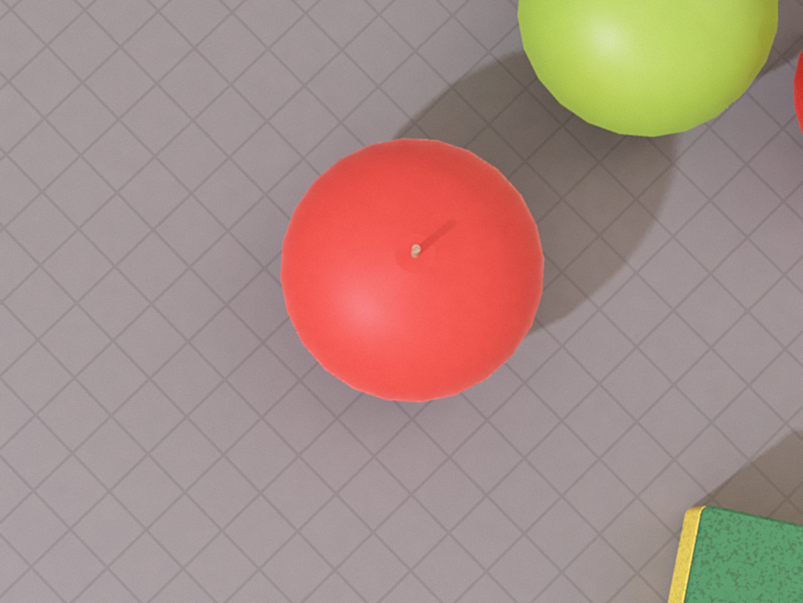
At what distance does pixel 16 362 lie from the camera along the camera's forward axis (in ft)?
2.275

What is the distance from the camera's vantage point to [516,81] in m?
0.708

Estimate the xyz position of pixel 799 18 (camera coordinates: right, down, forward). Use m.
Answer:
(0.135, -0.096, 0.712)

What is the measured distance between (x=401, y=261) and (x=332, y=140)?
0.095 metres

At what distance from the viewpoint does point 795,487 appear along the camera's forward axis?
694mm

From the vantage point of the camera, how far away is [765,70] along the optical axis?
2.328 ft

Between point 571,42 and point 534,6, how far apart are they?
19mm

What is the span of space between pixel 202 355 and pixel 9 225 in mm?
78

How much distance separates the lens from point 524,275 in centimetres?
63.8

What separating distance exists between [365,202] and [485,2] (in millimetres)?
115

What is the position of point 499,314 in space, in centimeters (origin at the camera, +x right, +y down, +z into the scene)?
(3.0, 0.4, 63.3)

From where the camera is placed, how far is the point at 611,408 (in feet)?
2.282

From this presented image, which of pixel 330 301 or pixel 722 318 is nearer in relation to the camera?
pixel 330 301

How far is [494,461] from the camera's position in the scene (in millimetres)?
693

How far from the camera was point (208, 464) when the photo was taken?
69.1 centimetres

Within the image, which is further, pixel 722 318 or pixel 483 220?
pixel 722 318

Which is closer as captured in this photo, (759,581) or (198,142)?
(759,581)

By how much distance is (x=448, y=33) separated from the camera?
0.709 meters

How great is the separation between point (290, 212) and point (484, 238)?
0.096 meters

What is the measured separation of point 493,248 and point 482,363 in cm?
3.7

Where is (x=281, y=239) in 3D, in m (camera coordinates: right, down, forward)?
(-0.040, -0.021, 0.700)
